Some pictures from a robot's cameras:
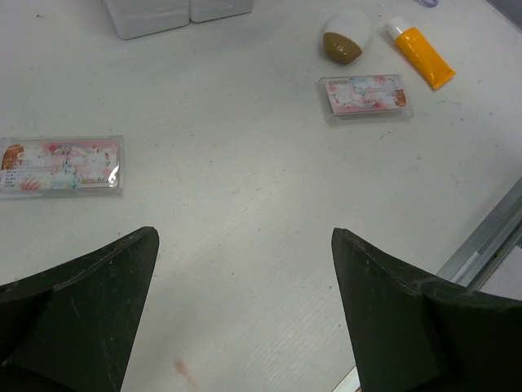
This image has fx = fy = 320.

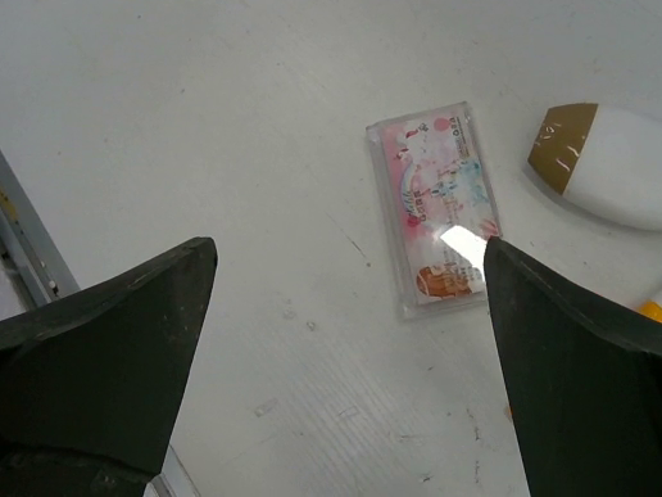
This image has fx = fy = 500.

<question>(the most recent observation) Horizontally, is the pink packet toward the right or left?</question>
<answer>right</answer>
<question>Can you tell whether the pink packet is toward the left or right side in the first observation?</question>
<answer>left</answer>
